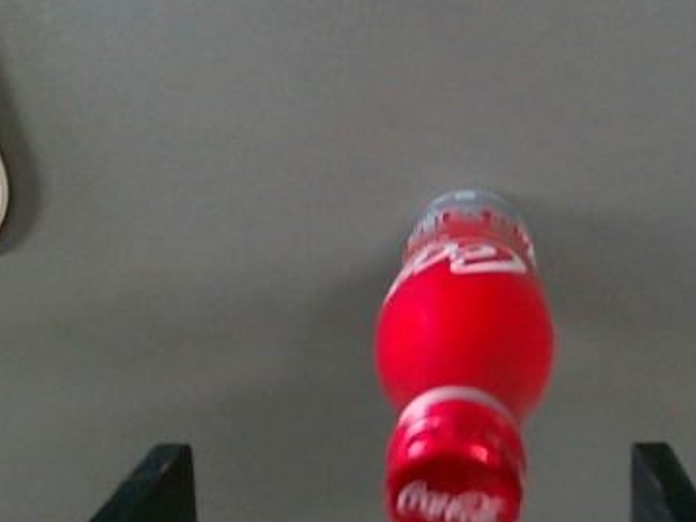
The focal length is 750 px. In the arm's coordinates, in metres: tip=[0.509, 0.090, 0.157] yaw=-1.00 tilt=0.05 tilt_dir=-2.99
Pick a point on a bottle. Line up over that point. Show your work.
Bottle: pixel (463, 337)
Spot straight below the gripper: (404, 458)
Gap right in the image ≈ 0.012 m
Gap up in the image ≈ 0.013 m
Image right, in the arm's axes = (cos(yaw), sin(yaw)) = (cos(-1.00), sin(-1.00)) = (0.540, -0.841)
Image up, in the arm's axes = (-sin(yaw), cos(yaw)) = (0.841, 0.540)
Move = gap right · image right + gap up · image up = 0.012 · (0.540, -0.841) + 0.013 · (0.841, 0.540) = (0.017, -0.003) m
Goal = tip + move = (0.509, 0.090) + (0.017, -0.003) = (0.526, 0.087) m
Distance to move = √(0.017² + (-0.003)²) = 0.017 m
Already lined up (within 0.02 m)? 0.017 < 0.02, so yes
